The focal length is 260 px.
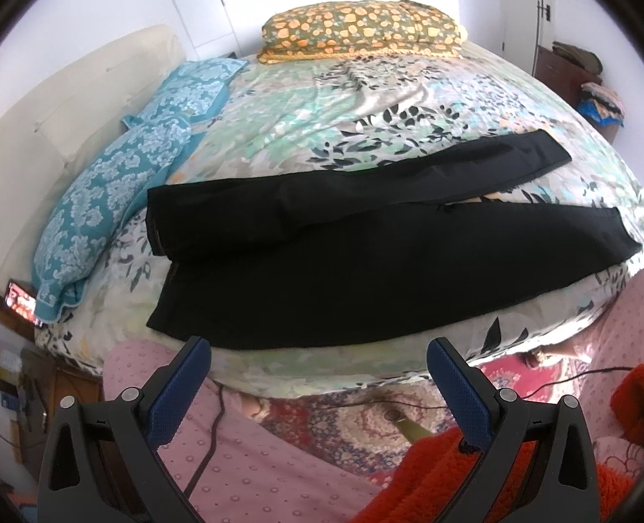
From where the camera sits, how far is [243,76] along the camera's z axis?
1.002 metres

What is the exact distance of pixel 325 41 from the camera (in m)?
0.837

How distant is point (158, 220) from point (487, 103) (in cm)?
87.6

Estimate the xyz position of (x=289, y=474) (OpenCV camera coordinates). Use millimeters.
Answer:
(-29, 200, 183)

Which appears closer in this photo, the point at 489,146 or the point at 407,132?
the point at 489,146

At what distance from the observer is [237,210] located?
0.362 m

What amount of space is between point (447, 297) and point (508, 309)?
0.300 ft

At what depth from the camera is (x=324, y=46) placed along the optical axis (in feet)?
2.841

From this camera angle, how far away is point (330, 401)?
64.6cm

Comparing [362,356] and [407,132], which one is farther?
[407,132]

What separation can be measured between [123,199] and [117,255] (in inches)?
5.99

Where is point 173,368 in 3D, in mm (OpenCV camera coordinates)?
(-52, 38, 75)

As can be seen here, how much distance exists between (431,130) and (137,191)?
0.749 m

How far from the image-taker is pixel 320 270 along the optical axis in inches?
13.56

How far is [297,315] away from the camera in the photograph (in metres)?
0.316

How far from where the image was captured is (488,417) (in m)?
0.055

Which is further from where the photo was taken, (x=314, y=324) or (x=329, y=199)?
(x=329, y=199)

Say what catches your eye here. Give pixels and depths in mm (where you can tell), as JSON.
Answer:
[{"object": "cream headboard", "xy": [47, 124]}, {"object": "orange-flowered pillow", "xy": [363, 28]}, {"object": "floral bedspread", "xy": [321, 112], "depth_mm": 634}]
